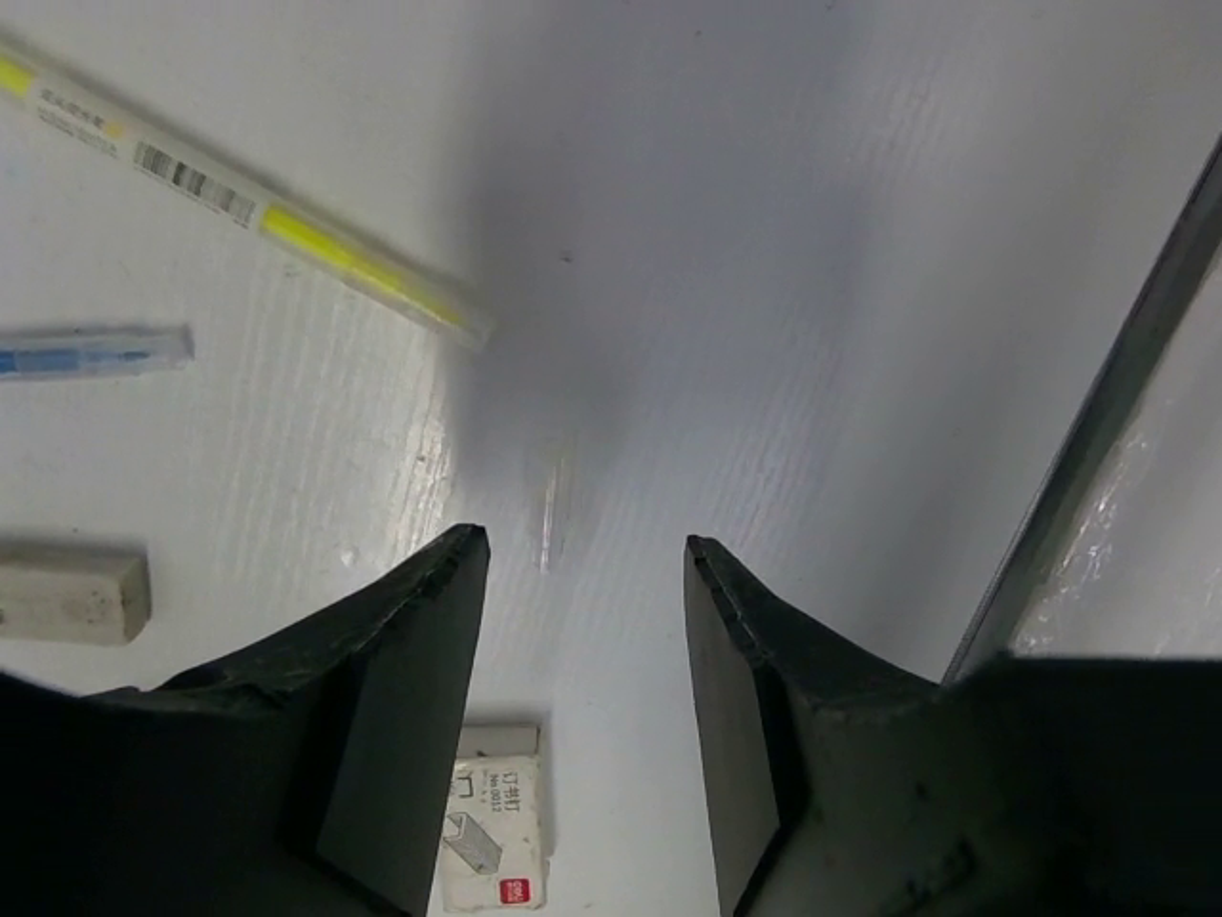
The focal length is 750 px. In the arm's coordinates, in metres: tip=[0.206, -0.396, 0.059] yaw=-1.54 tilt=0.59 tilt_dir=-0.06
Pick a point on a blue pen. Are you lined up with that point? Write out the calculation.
Blue pen: pixel (86, 354)
Spot straight below the gripper: (577, 484)
Gap right in the picture ≈ -0.112 m
Gap up in the picture ≈ 0.033 m
Picture right, in the arm's axes = (cos(yaw), sin(yaw)) = (cos(-1.54), sin(-1.54)) = (0.031, -1.000)
Picture up, in the arm's axes = (-sin(yaw), cos(yaw)) = (1.000, 0.031)
Move = gap right · picture right + gap up · picture up = -0.112 · (0.031, -1.000) + 0.033 · (1.000, 0.031) = (0.030, 0.113) m
New position = tip + move = (0.206, -0.396) + (0.030, 0.113) = (0.236, -0.283) m
Length of the move = √(0.030² + 0.113²) = 0.117 m
Lined up (within 0.02 m)? 0.117 ≥ 0.02, so no
